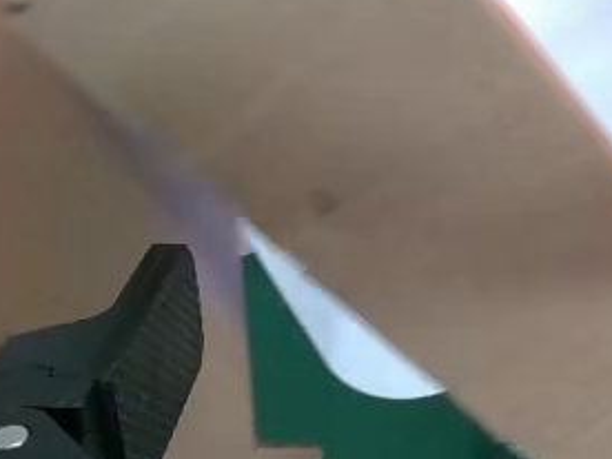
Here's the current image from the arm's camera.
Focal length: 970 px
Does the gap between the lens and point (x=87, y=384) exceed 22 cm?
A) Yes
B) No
B
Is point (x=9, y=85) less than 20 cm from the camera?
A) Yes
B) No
B
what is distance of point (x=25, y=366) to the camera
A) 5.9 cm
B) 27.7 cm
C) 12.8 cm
C
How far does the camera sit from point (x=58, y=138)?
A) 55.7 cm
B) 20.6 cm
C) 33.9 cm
C
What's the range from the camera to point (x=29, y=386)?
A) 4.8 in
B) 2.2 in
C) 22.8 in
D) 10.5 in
A
